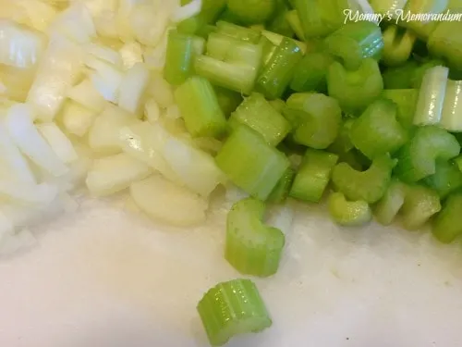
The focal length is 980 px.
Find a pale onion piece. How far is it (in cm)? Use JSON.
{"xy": [55, 77], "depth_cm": 22.7}
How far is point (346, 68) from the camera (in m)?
0.213
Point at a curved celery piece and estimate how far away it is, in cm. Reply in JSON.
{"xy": [252, 240], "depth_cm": 20.6}
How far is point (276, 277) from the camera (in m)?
0.210
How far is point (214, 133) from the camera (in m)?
0.220
